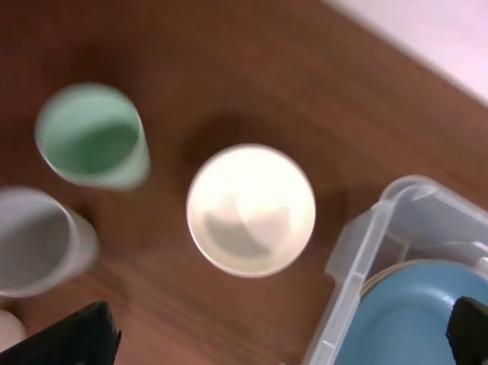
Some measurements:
1. how far the pale green cup at (89,132) from gripper fingers
31.3 cm
